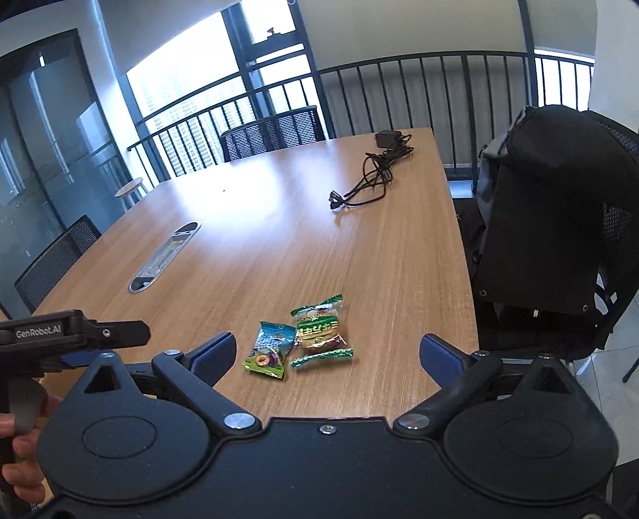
(1) Along the viewing direction, how far away is the draped jacket at pixel (551, 224), in meters?
Solution: 0.397 meters
(2) From where this photo was taken, how far away is the surface at (524, 274), in meters?
Solution: 0.456 meters
(3) Need depth of the surface at (146, 277) from the camera. Answer in meters.
Solution: 0.548 meters
(4) Along the viewing direction, how far away is the surface at (220, 19), in meters?
Solution: 1.420 meters
(5) Can you tell me which is farther away, the surface at (347, 166) or the surface at (197, 34)?
Solution: the surface at (197, 34)
(6) is the camera less than 0.8 meters away from the surface at (228, 113)
Solution: no
(7) Estimate how far from the lens the surface at (504, 303) is. Answer in meters.
Solution: 0.497 meters
